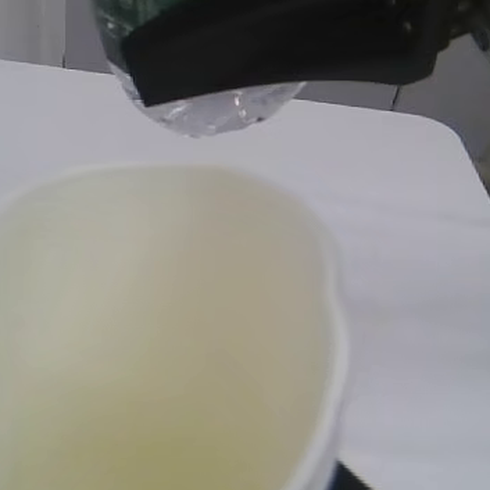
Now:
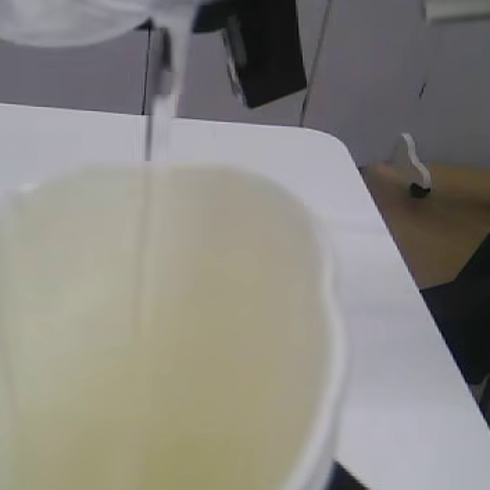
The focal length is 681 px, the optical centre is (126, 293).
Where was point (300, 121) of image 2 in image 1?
[392, 109]
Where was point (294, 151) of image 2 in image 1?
[403, 139]
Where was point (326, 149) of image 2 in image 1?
[438, 138]
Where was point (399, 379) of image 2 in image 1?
out of view
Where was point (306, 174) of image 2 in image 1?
[415, 162]
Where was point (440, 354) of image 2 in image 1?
out of view
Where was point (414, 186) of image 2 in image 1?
out of view
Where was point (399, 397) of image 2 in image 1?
out of view
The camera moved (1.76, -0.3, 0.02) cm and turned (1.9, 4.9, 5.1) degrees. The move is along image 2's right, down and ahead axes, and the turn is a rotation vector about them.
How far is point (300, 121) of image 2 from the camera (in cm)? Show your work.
Match in image 1: (392, 109)
Lens distortion: small
With the camera's turn undone = (392, 109) rotated by (-1.9, -4.9, -5.1) degrees = (309, 118)
Shift in x = 309 - 300 = 9 px, too small to triangulate
Estimated depth ≈ 156.3 cm
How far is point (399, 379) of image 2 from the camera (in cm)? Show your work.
Match in image 1: out of view, so can't triangulate
Estimated depth ≈ 28.1 cm
